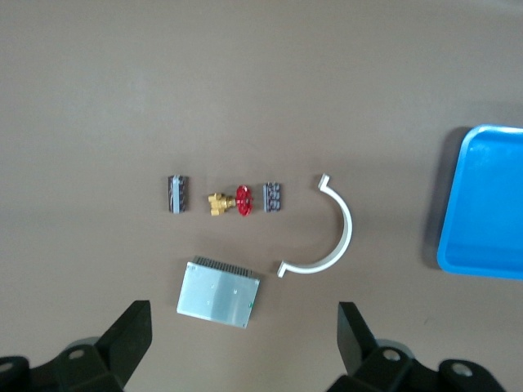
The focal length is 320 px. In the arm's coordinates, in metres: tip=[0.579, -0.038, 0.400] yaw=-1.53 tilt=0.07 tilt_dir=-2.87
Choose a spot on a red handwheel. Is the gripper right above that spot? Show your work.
Red handwheel: pixel (243, 198)
Spot straight below the gripper: (254, 198)
Gap right in the picture: about -0.017 m
Gap up in the picture: about 0.008 m
Picture right, in the arm's axes = (cos(yaw), sin(yaw)) = (cos(-1.53), sin(-1.53)) = (0.041, -0.999)
Picture up, in the arm's axes = (-sin(yaw), cos(yaw)) = (0.999, 0.041)
Move = gap right * picture right + gap up * picture up = -0.017 * (0.041, -0.999) + 0.008 * (0.999, 0.041) = (0.007, 0.017) m
Goal = tip + move = (0.579, -0.038) + (0.007, 0.017) = (0.586, -0.021) m
Length of the move = sqrt(0.007^2 + 0.017^2) = 0.018 m
Lined up (within 0.02 m)? 0.018 < 0.02, so yes
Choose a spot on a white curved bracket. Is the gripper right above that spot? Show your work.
White curved bracket: pixel (329, 260)
Spot straight below the gripper: (254, 198)
Gap right in the picture: about 0.132 m
Gap up in the picture: about -0.112 m
Picture right, in the arm's axes = (cos(yaw), sin(yaw)) = (cos(-1.53), sin(-1.53)) = (0.041, -0.999)
Picture up, in the arm's axes = (-sin(yaw), cos(yaw)) = (0.999, 0.041)
Move = gap right * picture right + gap up * picture up = 0.132 * (0.041, -0.999) + (-0.112) * (0.999, 0.041) = (-0.106, -0.136) m
Goal = tip + move = (0.579, -0.038) + (-0.106, -0.136) = (0.473, -0.174) m
Length of the move = sqrt((-0.106)^2 + (-0.136)^2) = 0.172 m
Lined up (within 0.02 m)? 0.172 >= 0.02, so no
